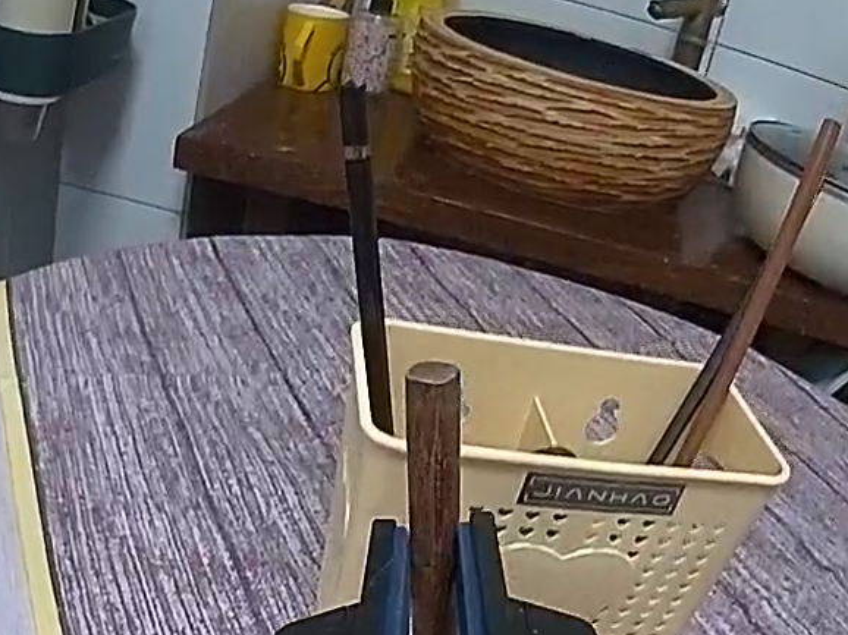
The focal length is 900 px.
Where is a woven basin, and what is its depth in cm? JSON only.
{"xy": [555, 110], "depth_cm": 86.2}
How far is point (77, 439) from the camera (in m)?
0.430
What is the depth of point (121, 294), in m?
0.569
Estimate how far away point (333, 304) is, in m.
0.632
